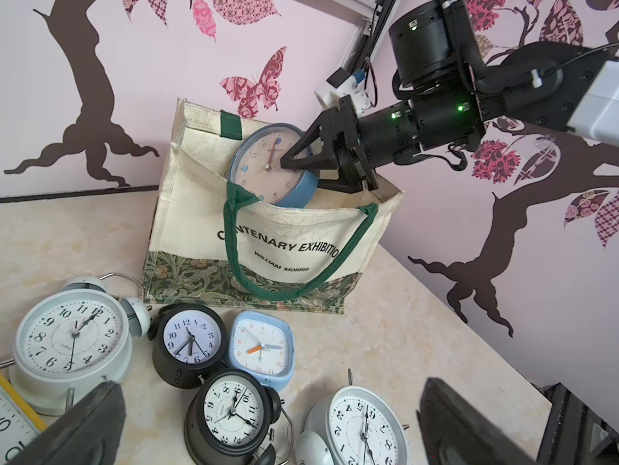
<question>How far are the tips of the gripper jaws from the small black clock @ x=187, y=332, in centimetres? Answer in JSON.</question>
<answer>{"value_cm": 31.8}</answer>
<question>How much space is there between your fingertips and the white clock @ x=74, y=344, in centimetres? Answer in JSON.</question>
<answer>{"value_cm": 30.8}</answer>
